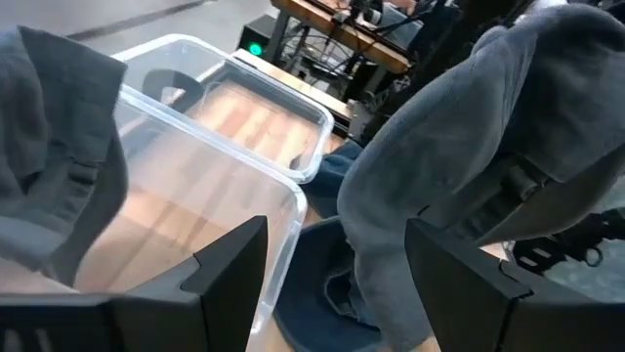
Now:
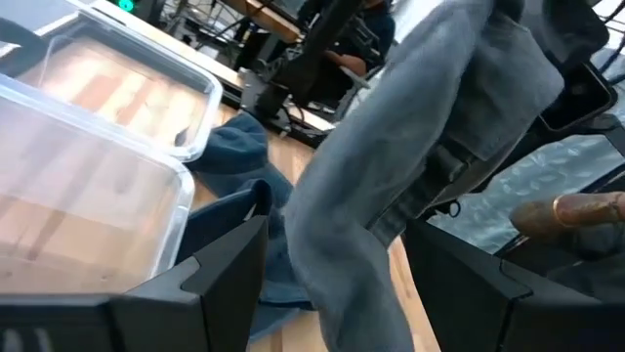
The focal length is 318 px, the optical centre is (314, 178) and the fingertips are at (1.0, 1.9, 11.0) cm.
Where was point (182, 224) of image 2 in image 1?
[295, 236]
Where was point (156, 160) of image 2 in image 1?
[277, 180]
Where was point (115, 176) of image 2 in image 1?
[244, 192]
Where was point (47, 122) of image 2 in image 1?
[199, 145]
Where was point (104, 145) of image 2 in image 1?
[237, 164]
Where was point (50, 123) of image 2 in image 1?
[201, 146]
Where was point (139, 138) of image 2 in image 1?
[263, 160]
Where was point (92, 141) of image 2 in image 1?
[228, 161]
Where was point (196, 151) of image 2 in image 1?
[309, 174]
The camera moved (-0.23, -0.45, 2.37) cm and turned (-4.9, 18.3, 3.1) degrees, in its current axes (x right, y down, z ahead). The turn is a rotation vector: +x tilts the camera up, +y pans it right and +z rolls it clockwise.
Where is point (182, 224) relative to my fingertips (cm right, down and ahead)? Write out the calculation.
In image 1: (295, 236)
Lens distortion: small
Corrected for the turn = (295, 236) rotated by (4.9, -18.3, -3.1) degrees = (191, 215)
Parallax in x = 191 − 182 = 9 px, too small to triangulate
Depth ≈ 23.8 cm
Right of the camera = (x − centre x) × depth / focal length = (182 − 314) × 23.8 / 318 = -9.9 cm
Down from the camera = (y − centre y) × depth / focal length = (224 − 178) × 23.8 / 318 = 3.4 cm
From the fingertips = (right, down, depth) − fingertips = (-9.9, 3.4, 23.8) − (1.0, 1.9, 11.0) = (-10.9, 1.5, 12.8) cm
If I closed now, would that point be between the fingertips? no
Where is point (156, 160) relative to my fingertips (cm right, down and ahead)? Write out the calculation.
In image 1: (277, 180)
Lens distortion: small
Corrected for the turn = (277, 180) rotated by (4.9, -18.3, -3.1) degrees = (165, 157)
Parallax in x = 165 − 156 = 9 px, too small to triangulate
Depth ≈ 27.1 cm
Right of the camera = (x − centre x) × depth / focal length = (156 − 314) × 27.1 / 318 = -13.5 cm
Down from the camera = (y − centre y) × depth / focal length = (160 − 178) × 27.1 / 318 = -1.5 cm
From the fingertips = (right, down, depth) − fingertips = (-13.5, -1.5, 27.1) − (1.0, 1.9, 11.0) = (-14.5, -3.4, 16.1) cm
If I closed now, would that point be between the fingertips? no
